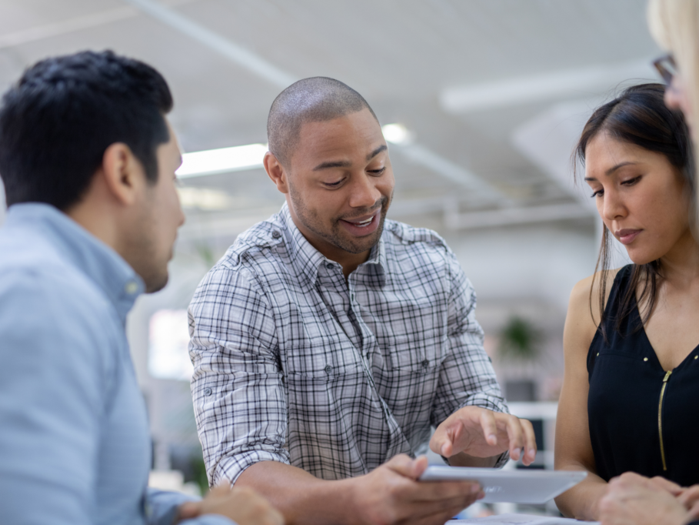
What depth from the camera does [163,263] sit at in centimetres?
107

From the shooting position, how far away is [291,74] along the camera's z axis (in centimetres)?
574

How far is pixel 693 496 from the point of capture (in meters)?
1.12

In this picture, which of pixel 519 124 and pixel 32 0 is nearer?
pixel 32 0

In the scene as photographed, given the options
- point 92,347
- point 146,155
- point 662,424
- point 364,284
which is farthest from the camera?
point 364,284

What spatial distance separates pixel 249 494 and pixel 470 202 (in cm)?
1014

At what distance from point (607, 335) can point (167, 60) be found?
4.77m

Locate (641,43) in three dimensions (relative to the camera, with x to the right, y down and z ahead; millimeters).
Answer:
(2221, -1663, 5217)

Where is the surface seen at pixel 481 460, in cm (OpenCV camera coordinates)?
(32, 48, 167)

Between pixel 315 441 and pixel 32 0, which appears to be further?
pixel 32 0

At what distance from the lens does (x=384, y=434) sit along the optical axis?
1665 mm

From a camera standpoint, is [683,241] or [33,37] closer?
[683,241]

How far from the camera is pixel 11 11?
4.55m

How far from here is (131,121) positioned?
1003mm

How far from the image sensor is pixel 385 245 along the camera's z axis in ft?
6.19

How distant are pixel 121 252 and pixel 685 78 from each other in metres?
0.83

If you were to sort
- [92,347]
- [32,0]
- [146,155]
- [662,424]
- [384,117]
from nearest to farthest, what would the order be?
[92,347] → [146,155] → [662,424] → [32,0] → [384,117]

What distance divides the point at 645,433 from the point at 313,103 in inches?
42.4

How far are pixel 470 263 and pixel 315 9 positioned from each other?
6.75 meters

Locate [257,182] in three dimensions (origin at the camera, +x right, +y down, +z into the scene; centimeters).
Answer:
(-127, -110, 948)

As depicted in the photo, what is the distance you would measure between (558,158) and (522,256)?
4.11m

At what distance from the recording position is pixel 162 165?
1.06 m

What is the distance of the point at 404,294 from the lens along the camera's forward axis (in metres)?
1.81
